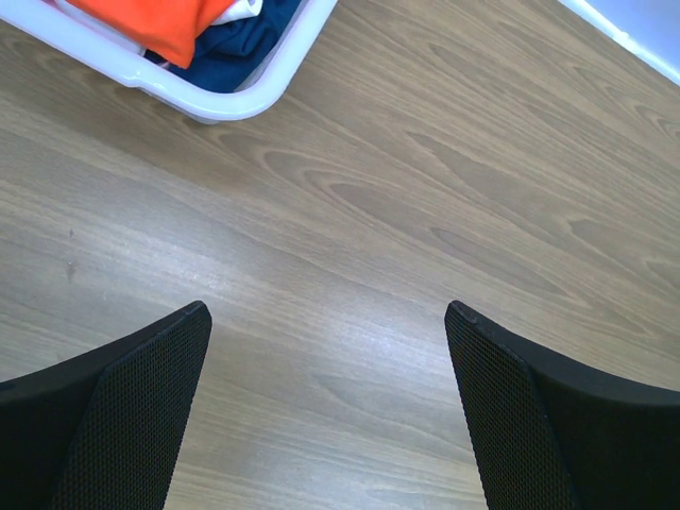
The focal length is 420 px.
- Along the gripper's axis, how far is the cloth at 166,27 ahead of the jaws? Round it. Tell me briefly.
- Around 18 cm forward.
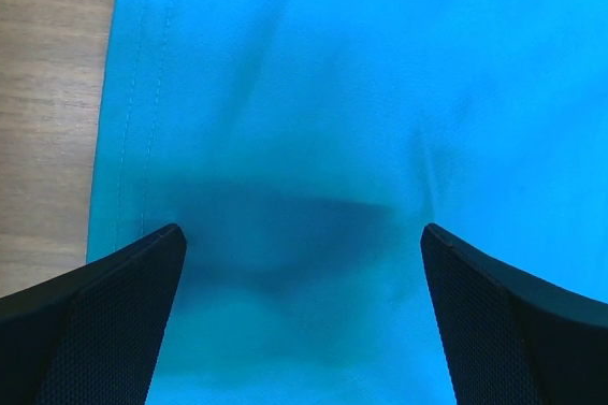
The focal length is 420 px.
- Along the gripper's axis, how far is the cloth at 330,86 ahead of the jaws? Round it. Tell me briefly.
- Around 4 cm forward.
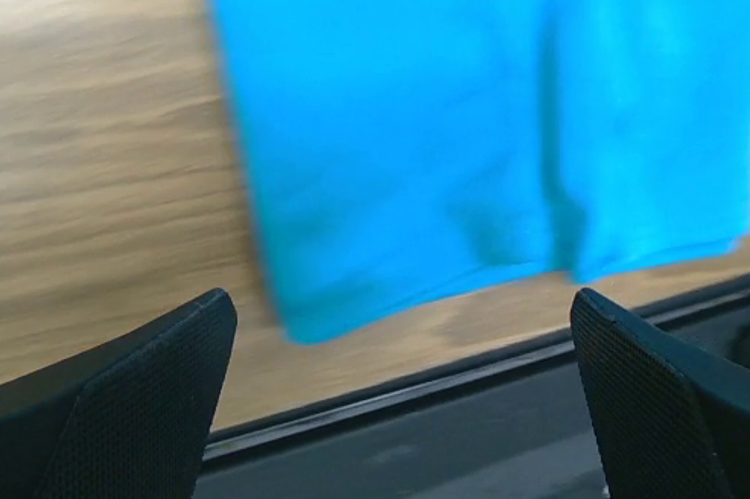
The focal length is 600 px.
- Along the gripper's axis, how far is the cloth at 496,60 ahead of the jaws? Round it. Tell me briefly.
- Around 10 cm forward.
